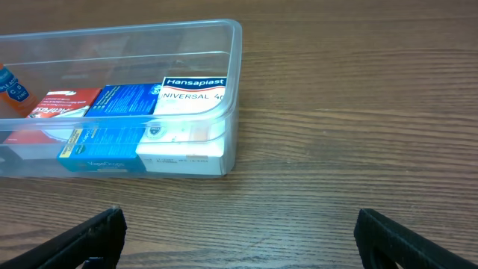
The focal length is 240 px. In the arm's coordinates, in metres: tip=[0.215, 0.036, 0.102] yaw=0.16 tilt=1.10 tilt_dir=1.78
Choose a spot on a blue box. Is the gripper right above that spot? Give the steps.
Blue box: pixel (98, 150)
Where the gripper would land: below the image
Offset right in the image ≈ -0.139 m
Offset up in the image ≈ 0.096 m
Image right, in the arm's axes = (cos(yaw), sin(yaw)) = (cos(0.16), sin(0.16)) = (0.987, 0.159)
Image up, in the arm's axes = (-sin(yaw), cos(yaw)) = (-0.159, 0.987)
Move = offset right × image right + offset up × image up = -0.139 × (0.987, 0.159) + 0.096 × (-0.159, 0.987) = (-0.152, 0.073) m
New position = tip + move = (0.215, 0.036) + (-0.152, 0.073) = (0.063, 0.109) m
Distance to move = √((-0.152)² + 0.073²) = 0.169 m
Lined up (within 0.02 m)? 0.169 ≥ 0.02, so no
